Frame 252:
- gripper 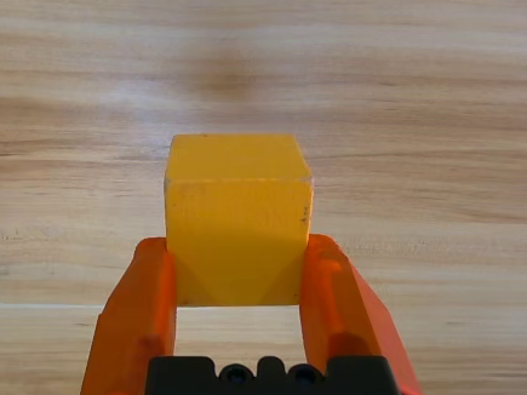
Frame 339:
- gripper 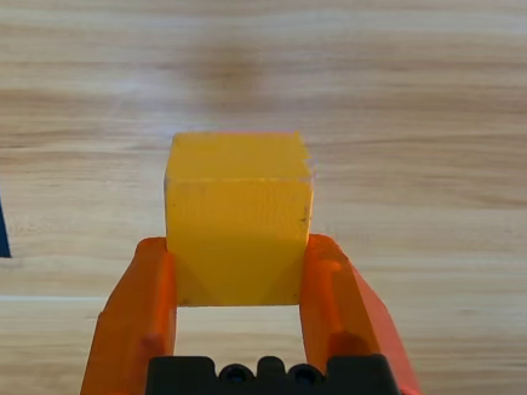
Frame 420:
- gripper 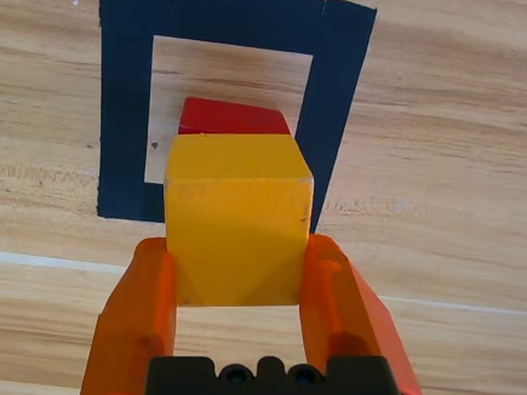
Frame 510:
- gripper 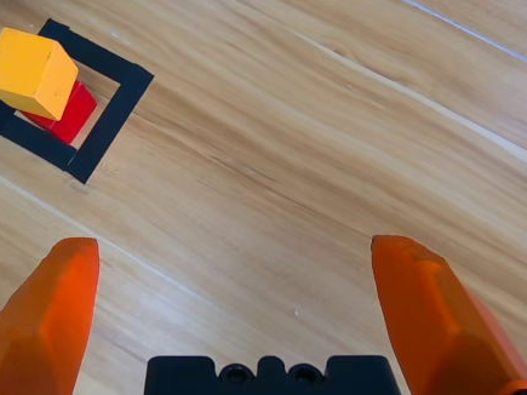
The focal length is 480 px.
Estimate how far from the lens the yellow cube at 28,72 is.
28.6 centimetres

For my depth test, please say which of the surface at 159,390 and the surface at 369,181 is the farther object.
the surface at 369,181

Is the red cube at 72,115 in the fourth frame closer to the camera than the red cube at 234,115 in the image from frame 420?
no

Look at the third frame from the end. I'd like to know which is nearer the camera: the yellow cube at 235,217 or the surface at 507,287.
the yellow cube at 235,217

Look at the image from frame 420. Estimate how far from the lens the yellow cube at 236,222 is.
13.0 centimetres

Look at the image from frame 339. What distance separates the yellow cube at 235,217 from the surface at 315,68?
13.4 centimetres

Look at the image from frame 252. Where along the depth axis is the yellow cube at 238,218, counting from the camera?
12.6 centimetres

